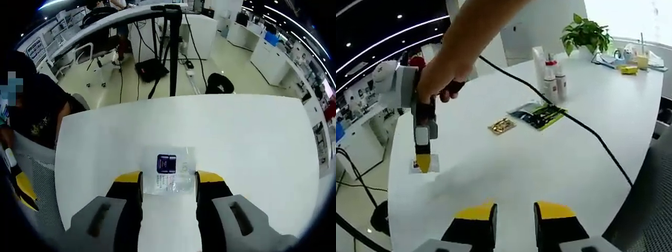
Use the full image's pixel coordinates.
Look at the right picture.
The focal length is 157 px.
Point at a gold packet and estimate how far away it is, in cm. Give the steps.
Pixel: (502, 126)
Opposite edges: (491, 131), (511, 121)
Span in the image = √((511 - 491)² + (131 - 121)²) = 22 px
True span ≈ 6.3 cm
Distance = focal length × true span / span in the image = 157 × 6.3 / 22 = 45.0 cm
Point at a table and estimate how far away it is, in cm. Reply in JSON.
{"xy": [514, 166], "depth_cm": 29.6}
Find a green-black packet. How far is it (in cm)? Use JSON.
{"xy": [537, 115], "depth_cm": 43.7}
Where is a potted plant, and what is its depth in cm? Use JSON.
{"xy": [586, 34], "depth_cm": 83.0}
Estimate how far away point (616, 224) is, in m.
0.149
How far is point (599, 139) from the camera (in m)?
0.300
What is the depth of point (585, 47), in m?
0.938
